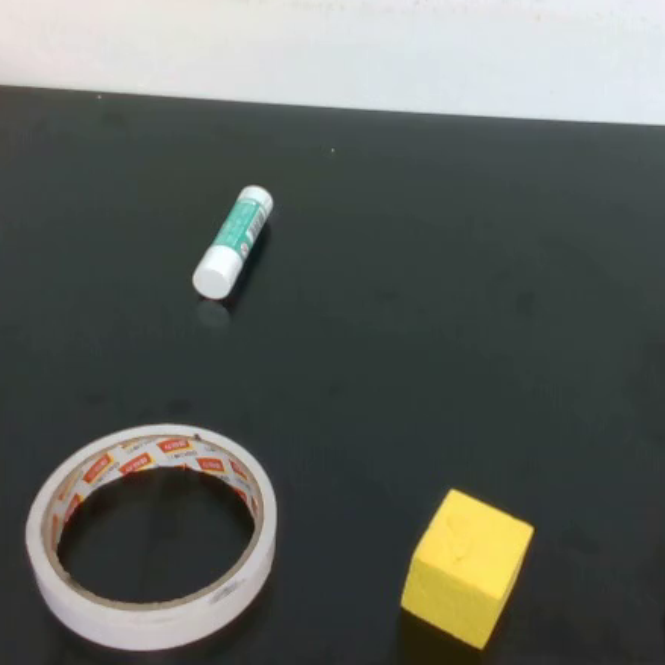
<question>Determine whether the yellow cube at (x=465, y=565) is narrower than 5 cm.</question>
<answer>yes</answer>
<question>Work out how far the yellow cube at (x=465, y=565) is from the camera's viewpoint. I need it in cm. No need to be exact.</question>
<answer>33 cm</answer>
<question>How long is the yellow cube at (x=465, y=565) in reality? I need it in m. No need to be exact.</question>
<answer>0.05 m</answer>
